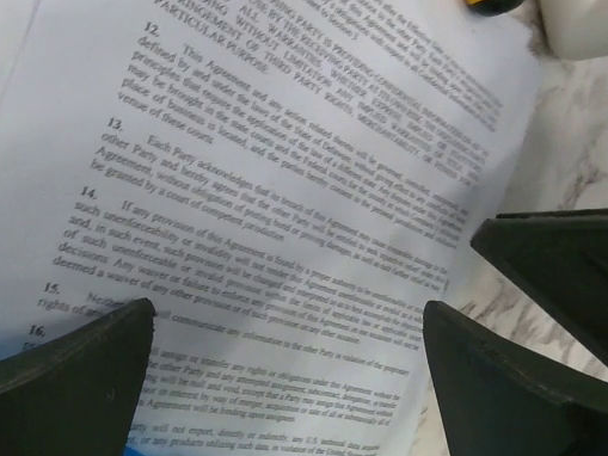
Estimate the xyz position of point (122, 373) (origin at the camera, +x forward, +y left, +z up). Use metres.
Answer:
(0.122, 0.048, -0.039)

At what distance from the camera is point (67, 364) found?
9.5 cm

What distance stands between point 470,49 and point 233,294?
15.6 cm

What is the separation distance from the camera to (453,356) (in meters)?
0.117

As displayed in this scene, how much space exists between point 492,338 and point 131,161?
0.112 m

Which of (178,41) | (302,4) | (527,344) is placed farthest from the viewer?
(527,344)

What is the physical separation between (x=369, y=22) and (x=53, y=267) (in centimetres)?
14.3

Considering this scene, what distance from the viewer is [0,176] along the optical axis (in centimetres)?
12.5

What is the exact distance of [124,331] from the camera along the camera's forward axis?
0.409 ft

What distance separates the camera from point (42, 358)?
0.308 ft

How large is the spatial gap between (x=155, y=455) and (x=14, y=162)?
10.5 cm

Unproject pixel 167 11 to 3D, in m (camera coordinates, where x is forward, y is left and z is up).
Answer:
(0.144, 0.041, 0.065)

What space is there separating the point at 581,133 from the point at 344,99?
0.629 feet

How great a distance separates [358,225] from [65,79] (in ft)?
0.382

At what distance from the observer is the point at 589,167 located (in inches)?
11.97

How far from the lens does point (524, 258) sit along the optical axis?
0.167 meters

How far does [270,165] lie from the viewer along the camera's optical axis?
169mm

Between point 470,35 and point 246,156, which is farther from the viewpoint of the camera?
point 470,35

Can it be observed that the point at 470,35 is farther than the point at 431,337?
Yes

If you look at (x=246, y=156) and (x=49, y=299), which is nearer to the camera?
(x=49, y=299)

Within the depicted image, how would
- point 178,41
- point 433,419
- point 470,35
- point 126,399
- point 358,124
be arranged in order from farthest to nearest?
1. point 433,419
2. point 470,35
3. point 358,124
4. point 178,41
5. point 126,399

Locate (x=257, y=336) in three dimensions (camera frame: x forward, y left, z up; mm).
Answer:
(175, 18, -41)

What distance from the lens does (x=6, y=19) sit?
123mm
